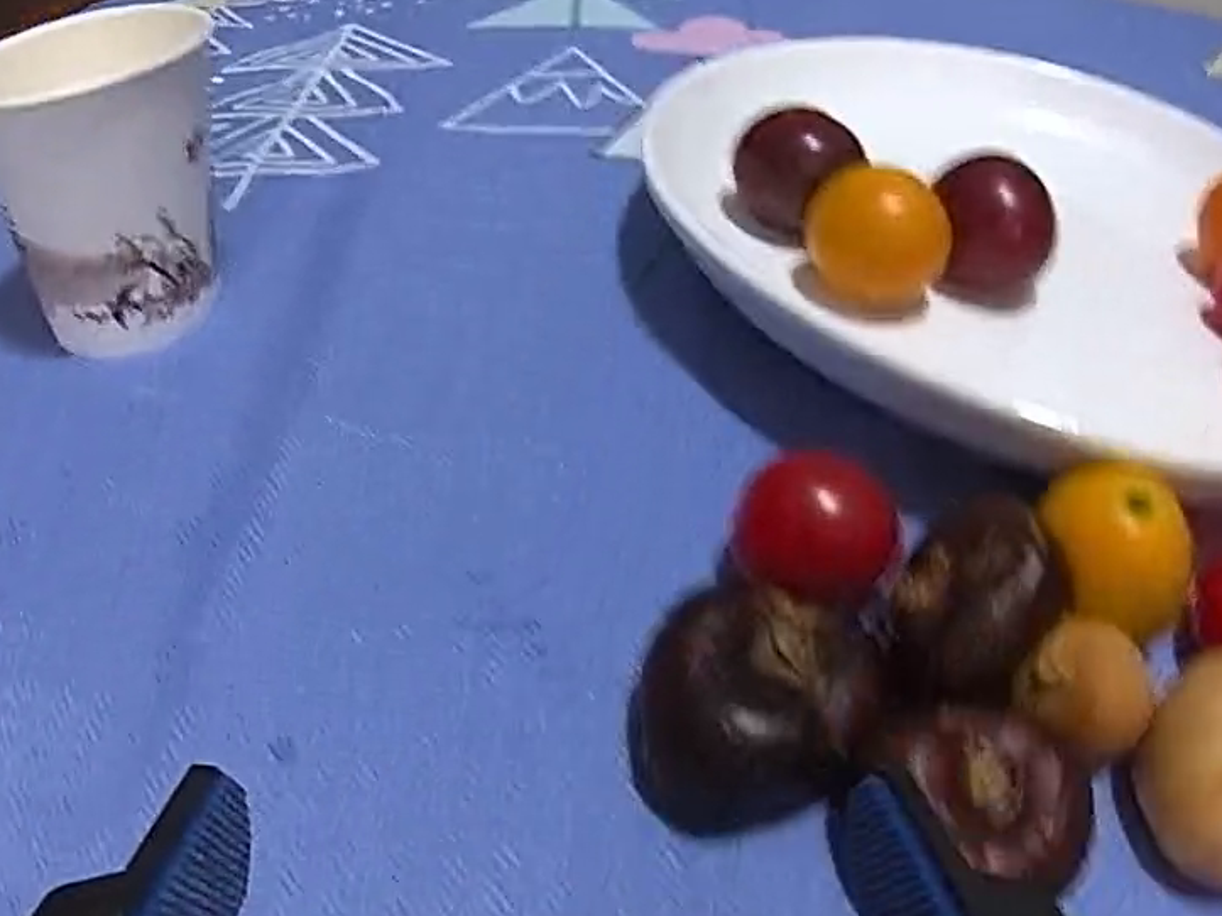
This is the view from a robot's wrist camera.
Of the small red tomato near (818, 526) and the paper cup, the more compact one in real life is the small red tomato.
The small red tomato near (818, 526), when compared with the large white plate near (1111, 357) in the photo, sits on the left.
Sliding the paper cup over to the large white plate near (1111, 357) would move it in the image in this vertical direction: down.
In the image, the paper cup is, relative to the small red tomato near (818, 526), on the left.
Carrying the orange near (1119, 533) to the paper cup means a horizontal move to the left in the frame.
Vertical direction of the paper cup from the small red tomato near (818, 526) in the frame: up
